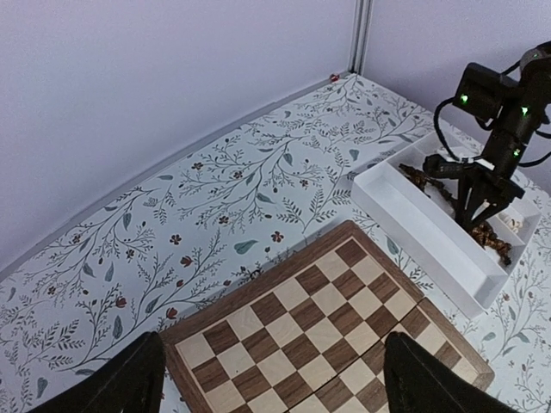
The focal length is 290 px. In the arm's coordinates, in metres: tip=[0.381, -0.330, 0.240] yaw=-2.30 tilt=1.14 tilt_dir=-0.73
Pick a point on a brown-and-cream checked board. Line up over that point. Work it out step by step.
Brown-and-cream checked board: pixel (294, 342)
Spot straight below the gripper: (273, 388)
Error right in the picture ≈ 0.022 m
Error up in the picture ≈ 0.049 m
Picture right, in the arm's axes = (cos(yaw), sin(yaw)) = (cos(-2.30), sin(-2.30)) = (-0.666, -0.746)
Picture up, in the arm's axes = (-sin(yaw), cos(yaw)) = (0.746, -0.666)
Move = error right × picture right + error up × picture up = 0.022 × (-0.666, -0.746) + 0.049 × (0.746, -0.666) = (0.022, -0.049) m
New position = tip + move = (0.381, -0.330) + (0.022, -0.049) = (0.403, -0.379) m
Length of the move = √(0.022² + (-0.049)²) = 0.054 m
Lined up already (within 0.02 m)? 0.054 ≥ 0.02, so no
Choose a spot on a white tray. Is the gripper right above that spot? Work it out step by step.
White tray: pixel (467, 270)
Spot straight below the gripper: (273, 388)
Error right in the picture ≈ 0.278 m
Error up in the picture ≈ 0.128 m
Picture right, in the arm's axes = (cos(yaw), sin(yaw)) = (cos(-2.30), sin(-2.30)) = (-0.666, -0.746)
Picture up, in the arm's axes = (-sin(yaw), cos(yaw)) = (0.746, -0.666)
Move = error right × picture right + error up × picture up = 0.278 × (-0.666, -0.746) + 0.128 × (0.746, -0.666) = (-0.090, -0.293) m
New position = tip + move = (0.381, -0.330) + (-0.090, -0.293) = (0.291, -0.623) m
Length of the move = √((-0.090)² + (-0.293)²) = 0.307 m
Lined up (within 0.02 m)? 0.307 ≥ 0.02, so no
